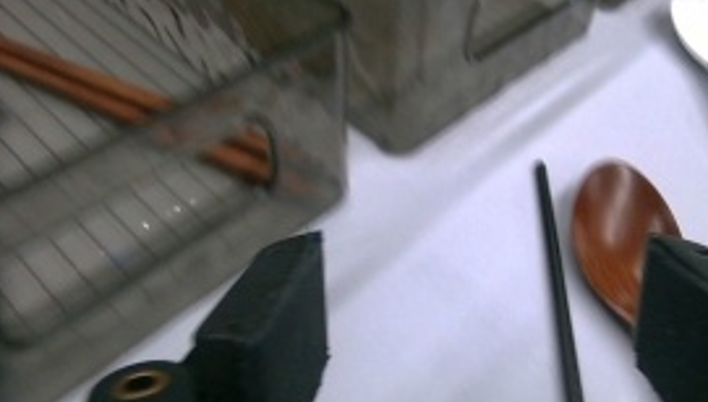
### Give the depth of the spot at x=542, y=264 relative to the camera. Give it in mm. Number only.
199

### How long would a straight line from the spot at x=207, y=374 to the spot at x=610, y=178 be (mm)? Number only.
177

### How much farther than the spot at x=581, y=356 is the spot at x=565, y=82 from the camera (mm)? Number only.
94

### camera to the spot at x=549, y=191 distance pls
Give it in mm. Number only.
223

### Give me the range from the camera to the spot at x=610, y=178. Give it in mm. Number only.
203

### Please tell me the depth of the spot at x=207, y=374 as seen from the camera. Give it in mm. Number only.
70

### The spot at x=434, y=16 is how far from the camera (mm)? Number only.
190

